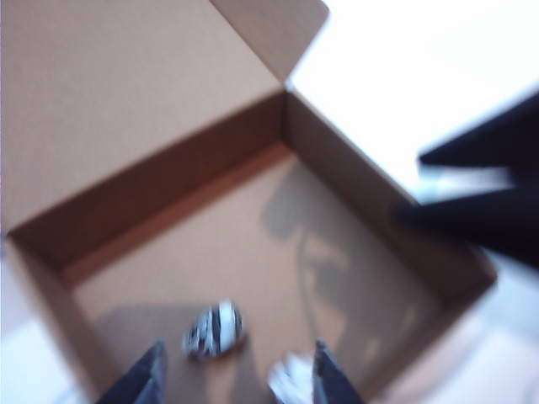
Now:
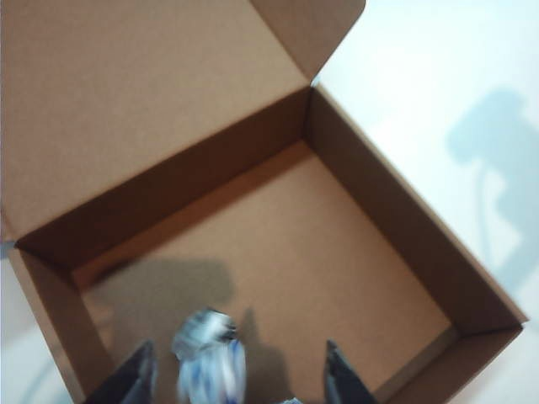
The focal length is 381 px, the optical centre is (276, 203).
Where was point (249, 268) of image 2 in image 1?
[235, 260]
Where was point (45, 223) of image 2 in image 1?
[37, 216]
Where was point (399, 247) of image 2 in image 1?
[377, 232]
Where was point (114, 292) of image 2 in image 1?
[104, 289]
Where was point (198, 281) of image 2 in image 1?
[186, 275]
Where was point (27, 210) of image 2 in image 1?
[19, 206]
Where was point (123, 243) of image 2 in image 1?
[112, 243]
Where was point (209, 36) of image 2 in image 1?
[188, 48]
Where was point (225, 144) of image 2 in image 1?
[206, 142]
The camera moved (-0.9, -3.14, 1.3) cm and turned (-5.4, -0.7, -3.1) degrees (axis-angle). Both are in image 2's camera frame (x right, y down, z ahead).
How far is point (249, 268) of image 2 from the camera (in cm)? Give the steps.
In image 1: (235, 260)
Lens distortion: small
Corrected for the turn = (235, 260) rotated by (5.4, 0.7, 3.1) degrees = (238, 222)
Parallax in y = 222 − 268 = -46 px
Pixels from centre = 222 − 203 = 19 px
Depth = (focal length × move down − pixels from centre × move ahead) / parallax = (381 × (-3.14) − 19 × 1.3) / (-46) = (-1196.34 − 24.7) / (-46) = -1221.04 / (-46) = 26.5 cm
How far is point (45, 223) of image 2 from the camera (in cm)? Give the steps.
In image 1: (37, 216)
Lens distortion: small
Corrected for the turn = (37, 216) rotated by (5.4, 0.7, 3.1) degrees = (43, 167)
Parallax in y = 167 − 223 = -56 px
Pixels from centre = 167 − 203 = -36 px
Depth = (focal length × move down − pixels from centre × move ahead) / parallax = (381 × (-3.14) − (-36) × 1.3) / (-56) = (-1196.34 − (-46.8)) / (-56) = -1149.54 / (-56) = 20.5 cm
